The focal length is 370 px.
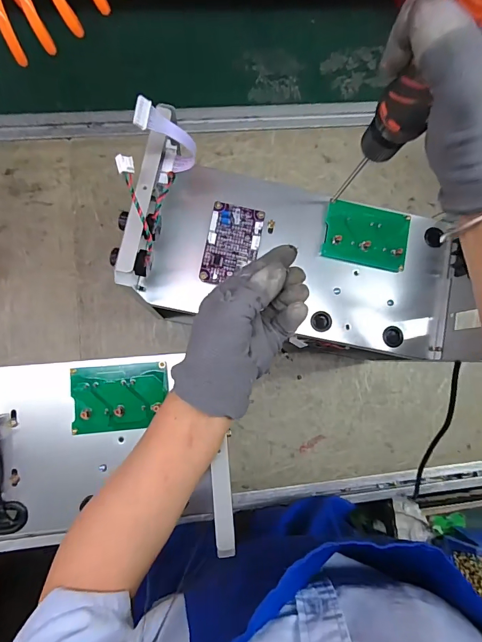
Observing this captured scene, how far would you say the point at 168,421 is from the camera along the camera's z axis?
0.933ft

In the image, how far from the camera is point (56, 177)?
61.0cm

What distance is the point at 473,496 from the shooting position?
599 mm

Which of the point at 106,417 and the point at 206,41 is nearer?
the point at 106,417

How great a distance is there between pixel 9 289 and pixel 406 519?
71.5 cm

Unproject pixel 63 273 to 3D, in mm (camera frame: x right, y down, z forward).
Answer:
(-286, -76, 600)

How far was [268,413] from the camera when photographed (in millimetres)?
602

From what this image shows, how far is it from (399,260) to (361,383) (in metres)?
0.246

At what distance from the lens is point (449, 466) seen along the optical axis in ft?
2.019

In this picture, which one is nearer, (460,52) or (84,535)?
(460,52)

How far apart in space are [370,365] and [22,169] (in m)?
0.657

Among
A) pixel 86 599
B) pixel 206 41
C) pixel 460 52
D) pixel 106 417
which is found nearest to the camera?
pixel 460 52

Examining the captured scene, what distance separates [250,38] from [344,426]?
27.31 inches

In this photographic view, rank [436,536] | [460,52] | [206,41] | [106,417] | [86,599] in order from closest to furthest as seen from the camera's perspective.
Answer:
[460,52] → [86,599] → [106,417] → [436,536] → [206,41]

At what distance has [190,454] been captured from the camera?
0.289m

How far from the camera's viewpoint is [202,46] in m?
0.655

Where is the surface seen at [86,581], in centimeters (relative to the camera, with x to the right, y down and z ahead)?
(-11.5, 19.4, 27.9)

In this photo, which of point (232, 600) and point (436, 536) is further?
point (436, 536)

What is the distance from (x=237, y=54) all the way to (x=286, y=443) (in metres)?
0.677

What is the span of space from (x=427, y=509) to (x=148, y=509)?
0.492 metres

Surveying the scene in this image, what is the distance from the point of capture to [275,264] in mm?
308

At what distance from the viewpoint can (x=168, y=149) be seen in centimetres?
36.1

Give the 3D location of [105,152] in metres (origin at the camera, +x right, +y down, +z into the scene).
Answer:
(-0.229, -0.285, 0.631)
